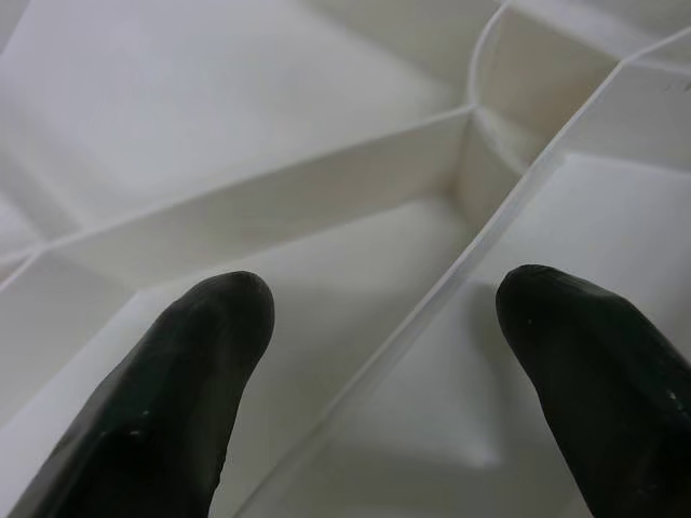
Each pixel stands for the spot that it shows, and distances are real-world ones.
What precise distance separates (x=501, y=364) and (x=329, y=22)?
0.12 meters

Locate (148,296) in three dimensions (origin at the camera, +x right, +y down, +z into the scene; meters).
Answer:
(-0.056, 0.011, 0.124)

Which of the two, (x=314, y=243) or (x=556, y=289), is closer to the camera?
(x=556, y=289)

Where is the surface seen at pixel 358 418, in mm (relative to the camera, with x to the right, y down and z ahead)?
(2, 36, 99)

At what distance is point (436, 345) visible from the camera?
104 millimetres

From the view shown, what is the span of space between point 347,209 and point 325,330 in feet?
0.11

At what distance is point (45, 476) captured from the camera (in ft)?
0.18

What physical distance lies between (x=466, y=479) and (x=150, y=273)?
0.310 ft

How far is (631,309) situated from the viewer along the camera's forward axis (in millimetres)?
71

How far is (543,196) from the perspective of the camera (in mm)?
114

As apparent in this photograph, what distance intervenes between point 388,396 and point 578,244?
2.42 inches

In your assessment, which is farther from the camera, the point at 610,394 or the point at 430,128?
the point at 430,128

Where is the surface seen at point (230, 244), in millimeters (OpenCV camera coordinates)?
(-32, -4, 119)

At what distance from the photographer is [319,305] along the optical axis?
0.12m

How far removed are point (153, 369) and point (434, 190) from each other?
8.9cm

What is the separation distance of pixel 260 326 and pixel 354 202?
1.75 inches

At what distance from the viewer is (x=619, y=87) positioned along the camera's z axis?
0.10 m

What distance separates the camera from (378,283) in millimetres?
119

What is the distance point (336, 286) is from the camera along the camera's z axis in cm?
11.9

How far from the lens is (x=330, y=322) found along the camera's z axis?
0.12 m

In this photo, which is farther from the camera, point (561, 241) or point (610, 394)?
point (561, 241)
